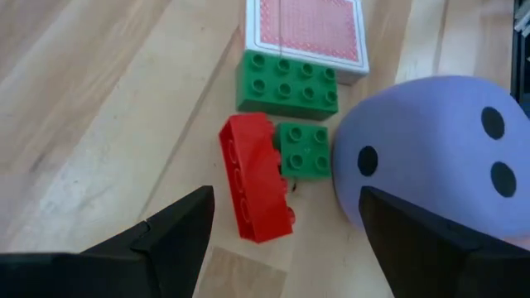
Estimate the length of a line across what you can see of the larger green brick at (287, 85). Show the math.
True size: about 3.5 cm
Edges: (284, 115), (291, 59)
Size in the image = sqrt((291 - 284)^2 + (115 - 59)^2) = 56 px
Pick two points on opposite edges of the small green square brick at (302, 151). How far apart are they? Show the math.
True size: about 3.3 cm
Edges: (300, 123), (304, 178)
Size in the image = sqrt((304 - 300)^2 + (178 - 123)^2) = 55 px
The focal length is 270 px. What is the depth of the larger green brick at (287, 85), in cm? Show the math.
Depth = focal length * true size / size in the image = 270 * 3.5 / 56 = 16.9 cm
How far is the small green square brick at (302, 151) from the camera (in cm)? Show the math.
Depth = focal length * true size / size in the image = 270 * 3.3 / 55 = 16.2 cm
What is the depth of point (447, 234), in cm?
6.5
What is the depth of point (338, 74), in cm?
19.0
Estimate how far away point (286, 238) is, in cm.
16.2
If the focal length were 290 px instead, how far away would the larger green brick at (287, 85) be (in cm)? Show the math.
Depth = focal length * true size / size in the image = 290 * 3.5 / 56 = 18.1 cm
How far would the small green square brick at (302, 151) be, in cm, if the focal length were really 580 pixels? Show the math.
Depth = focal length * true size / size in the image = 580 * 3.3 / 55 = 34.8 cm
